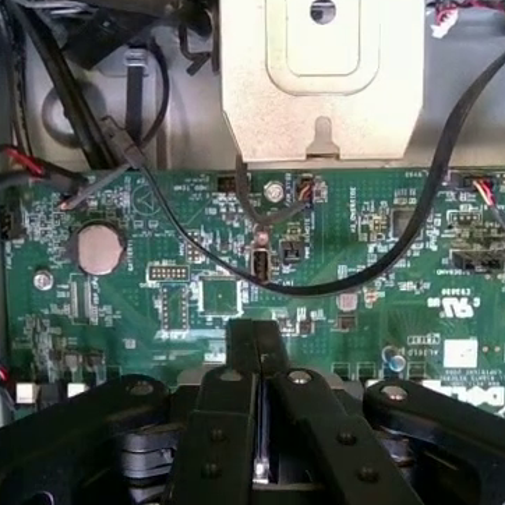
> Direction in the image for moving the motherboard at pixel (x=182, y=306) to the metal bracket? Answer up or down.
up
> camera-relative depth of the metal bracket versus the motherboard at pixel (x=182, y=306): farther or closer?
closer
> From this view, does the round coin battery appear wider than 1cm? True or false?
true
> Relative position in the image: is the motherboard at pixel (x=182, y=306) right or left of the metal bracket?
left
> To reach the motherboard at pixel (x=182, y=306), does the round coin battery need to go left or right, judging by the image?
right
> What is the depth of the round coin battery relative to the metal bracket, as seen from the camera: closer or farther?
farther
> Which vertical direction in the image is the metal bracket from the round coin battery? Answer up or down.
up
